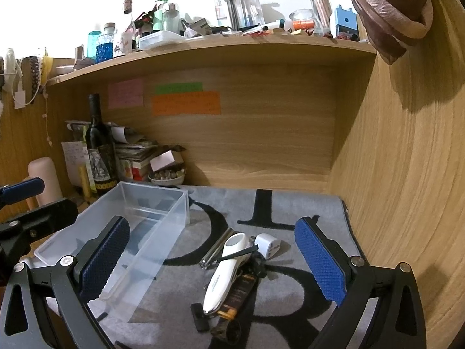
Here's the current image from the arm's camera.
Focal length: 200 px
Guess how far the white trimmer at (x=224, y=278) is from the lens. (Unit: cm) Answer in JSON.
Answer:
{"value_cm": 23}
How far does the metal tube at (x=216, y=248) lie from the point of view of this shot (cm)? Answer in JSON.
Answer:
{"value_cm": 32}
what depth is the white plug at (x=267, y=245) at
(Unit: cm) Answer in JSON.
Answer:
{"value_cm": 28}
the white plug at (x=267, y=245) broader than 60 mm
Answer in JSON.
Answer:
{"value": false}
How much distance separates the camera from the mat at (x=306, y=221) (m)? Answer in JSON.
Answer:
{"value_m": 0.10}
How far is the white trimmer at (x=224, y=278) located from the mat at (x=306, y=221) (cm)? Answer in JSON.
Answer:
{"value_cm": 19}
